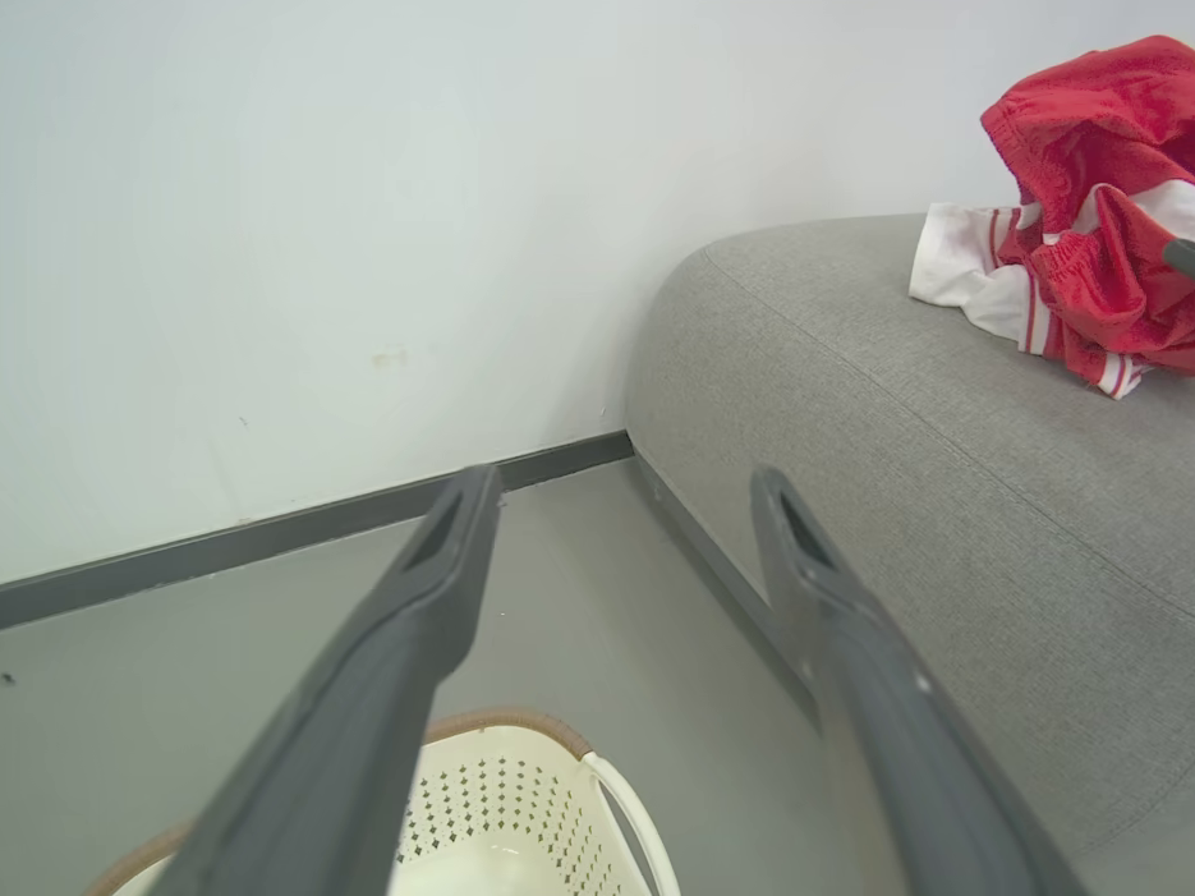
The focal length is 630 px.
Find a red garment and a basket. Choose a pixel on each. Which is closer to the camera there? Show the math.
Red garment: at (1113, 124), depth ≈ 35.9 cm
Basket: at (511, 830), depth ≈ 46.8 cm
Compare the depths: 35.9 < 46.8
Answer: red garment
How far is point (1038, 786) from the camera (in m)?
0.37
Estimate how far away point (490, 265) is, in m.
0.57
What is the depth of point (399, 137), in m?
0.47
